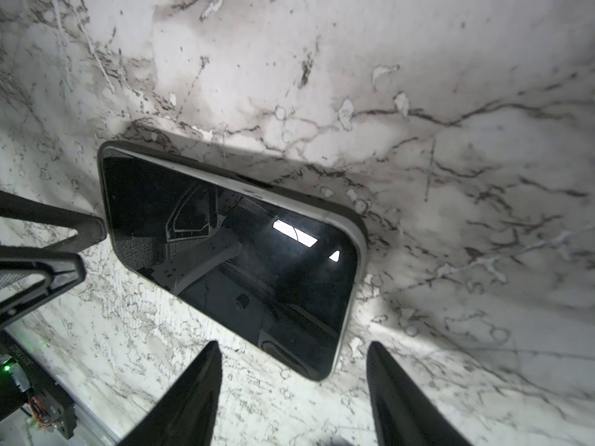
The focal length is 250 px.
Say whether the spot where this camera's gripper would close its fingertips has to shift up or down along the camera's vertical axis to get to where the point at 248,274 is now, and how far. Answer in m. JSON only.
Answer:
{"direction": "up", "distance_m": 0.025}

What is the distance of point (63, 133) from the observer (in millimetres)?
164

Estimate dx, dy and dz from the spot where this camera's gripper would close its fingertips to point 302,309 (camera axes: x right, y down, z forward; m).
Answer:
(0.004, -0.012, 0.014)

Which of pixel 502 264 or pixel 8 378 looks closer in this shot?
pixel 502 264

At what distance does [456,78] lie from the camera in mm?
75

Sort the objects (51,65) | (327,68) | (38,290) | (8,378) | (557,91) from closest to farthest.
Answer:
1. (557,91)
2. (327,68)
3. (38,290)
4. (51,65)
5. (8,378)

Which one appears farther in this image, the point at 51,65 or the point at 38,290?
the point at 51,65

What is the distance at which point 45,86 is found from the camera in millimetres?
159

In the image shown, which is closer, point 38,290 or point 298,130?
point 298,130

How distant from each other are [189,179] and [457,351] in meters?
0.130

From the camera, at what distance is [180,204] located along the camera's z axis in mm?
122

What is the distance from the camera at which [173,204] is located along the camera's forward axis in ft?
0.405

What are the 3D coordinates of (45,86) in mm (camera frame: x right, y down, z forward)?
(-165, -84, 158)

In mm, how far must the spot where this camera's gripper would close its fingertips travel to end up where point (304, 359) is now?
27

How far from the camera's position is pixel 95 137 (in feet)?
0.498

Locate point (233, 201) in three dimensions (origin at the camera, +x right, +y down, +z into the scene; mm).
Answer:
(-28, -9, 108)

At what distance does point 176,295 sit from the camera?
0.147 meters

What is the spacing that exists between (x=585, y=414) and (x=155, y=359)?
23.6 centimetres

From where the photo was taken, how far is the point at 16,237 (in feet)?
0.798

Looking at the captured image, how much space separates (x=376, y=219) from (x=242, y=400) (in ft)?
0.467

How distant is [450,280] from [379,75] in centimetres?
7.2

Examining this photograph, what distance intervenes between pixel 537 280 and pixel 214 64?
0.141m

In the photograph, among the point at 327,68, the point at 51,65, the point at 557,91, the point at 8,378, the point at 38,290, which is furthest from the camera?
the point at 8,378

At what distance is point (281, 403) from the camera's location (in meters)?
0.149

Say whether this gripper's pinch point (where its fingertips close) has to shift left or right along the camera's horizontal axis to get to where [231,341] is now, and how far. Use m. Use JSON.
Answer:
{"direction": "left", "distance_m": 0.037}

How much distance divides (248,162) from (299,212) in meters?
0.036

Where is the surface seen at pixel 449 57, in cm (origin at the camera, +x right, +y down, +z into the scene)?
(4.6, -4.7, 7.4)
